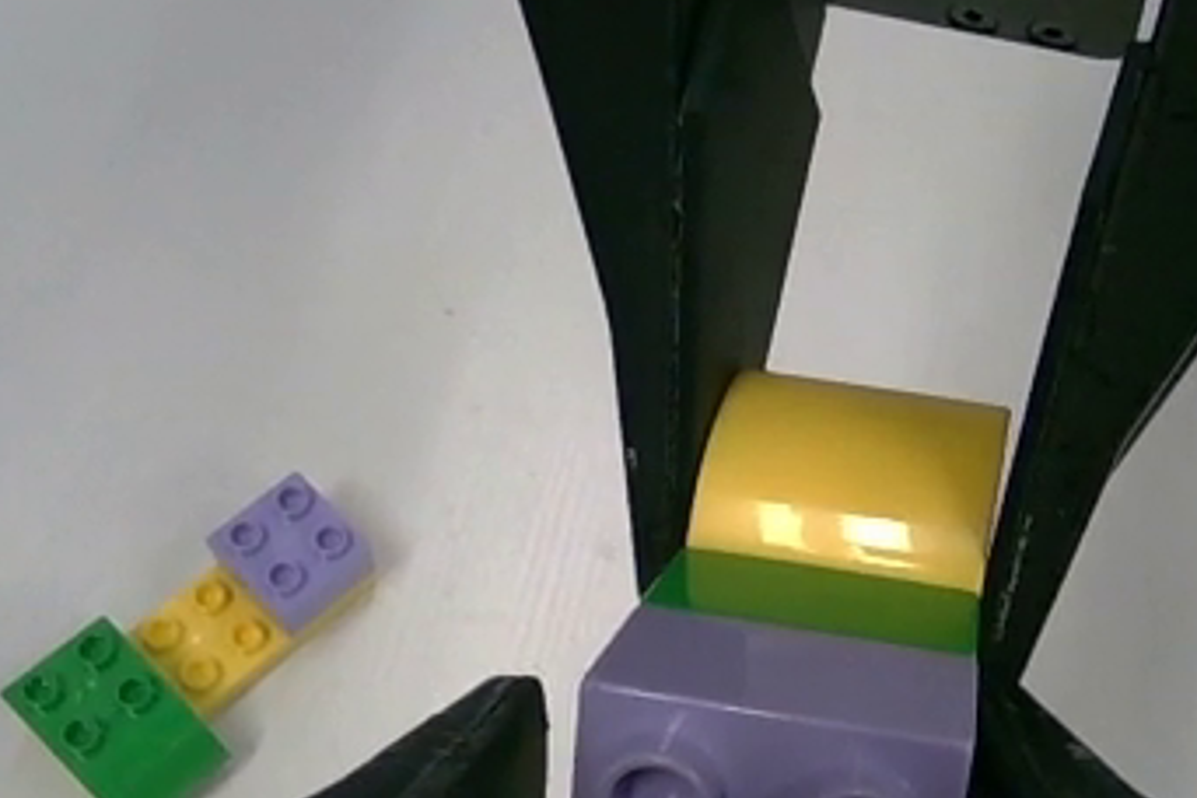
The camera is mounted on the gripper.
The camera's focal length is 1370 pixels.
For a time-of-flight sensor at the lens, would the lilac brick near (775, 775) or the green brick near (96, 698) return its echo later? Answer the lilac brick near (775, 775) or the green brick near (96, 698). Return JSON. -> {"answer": "the green brick"}
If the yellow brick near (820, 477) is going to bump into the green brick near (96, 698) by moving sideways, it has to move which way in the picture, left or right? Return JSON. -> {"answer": "left"}
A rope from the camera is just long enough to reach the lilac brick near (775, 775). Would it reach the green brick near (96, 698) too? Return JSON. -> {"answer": "no"}
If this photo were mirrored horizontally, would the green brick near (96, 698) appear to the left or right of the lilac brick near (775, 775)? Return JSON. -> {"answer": "right"}
